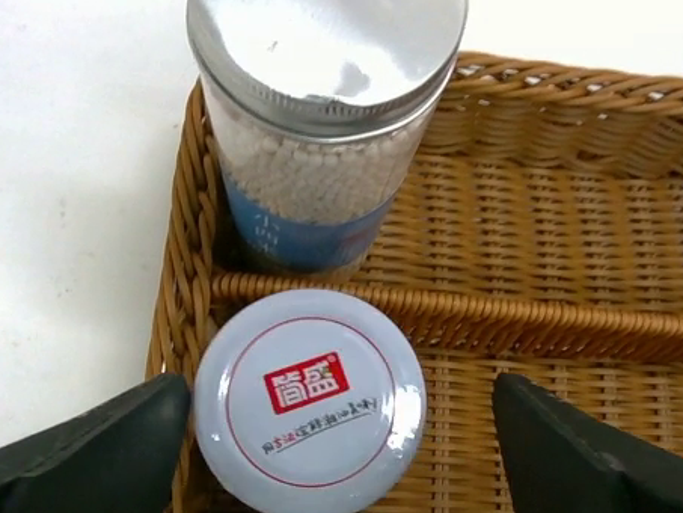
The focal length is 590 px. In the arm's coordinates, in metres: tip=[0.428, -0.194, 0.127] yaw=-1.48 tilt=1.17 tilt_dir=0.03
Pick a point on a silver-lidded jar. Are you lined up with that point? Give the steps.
Silver-lidded jar: pixel (324, 88)
Spot straight below the gripper: (335, 391)
Offset right in the picture ~ -0.008 m
Offset up in the picture ~ 0.051 m
Picture right, in the arm's axes = (cos(yaw), sin(yaw)) = (cos(-1.48), sin(-1.48)) = (0.091, -0.996)
Picture up, in the arm's axes = (-sin(yaw), cos(yaw)) = (0.996, 0.091)
Move = offset right * picture right + offset up * picture up = -0.008 * (0.091, -0.996) + 0.051 * (0.996, 0.091) = (0.050, 0.013) m
Goal = tip + move = (0.428, -0.194) + (0.050, 0.013) = (0.478, -0.181) m
Length of the move = sqrt(0.050**2 + 0.013**2) = 0.052 m
Lined up (within 0.02 m)? 0.052 >= 0.02, so no
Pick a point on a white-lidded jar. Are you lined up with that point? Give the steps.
White-lidded jar: pixel (311, 405)
Spot straight below the gripper: (335, 391)
Offset right in the picture ~ -0.006 m
Offset up in the picture ~ -0.003 m
Picture right, in the arm's axes = (cos(yaw), sin(yaw)) = (cos(-1.48), sin(-1.48)) = (0.091, -0.996)
Picture up, in the arm's axes = (-sin(yaw), cos(yaw)) = (0.996, 0.091)
Move = offset right * picture right + offset up * picture up = -0.006 * (0.091, -0.996) + (-0.003) * (0.996, 0.091) = (-0.004, 0.006) m
Goal = tip + move = (0.428, -0.194) + (-0.004, 0.006) = (0.424, -0.188) m
Length of the move = sqrt((-0.004)**2 + 0.006**2) = 0.007 m
Lined up (within 0.02 m)? 0.007 < 0.02, so yes
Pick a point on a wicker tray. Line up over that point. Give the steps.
Wicker tray: pixel (611, 316)
Spot straight below the gripper: (335, 391)
Offset right in the picture ~ 0.107 m
Offset up in the picture ~ 0.036 m
Picture right, in the arm's axes = (cos(yaw), sin(yaw)) = (cos(-1.48), sin(-1.48)) = (0.091, -0.996)
Picture up, in the arm's axes = (-sin(yaw), cos(yaw)) = (0.996, 0.091)
Move = offset right * picture right + offset up * picture up = 0.107 * (0.091, -0.996) + 0.036 * (0.996, 0.091) = (0.046, -0.103) m
Goal = tip + move = (0.428, -0.194) + (0.046, -0.103) = (0.474, -0.297) m
Length of the move = sqrt(0.046**2 + (-0.103)**2) = 0.113 m
Lined up to begin with (within 0.02 m)? 0.113 >= 0.02, so no
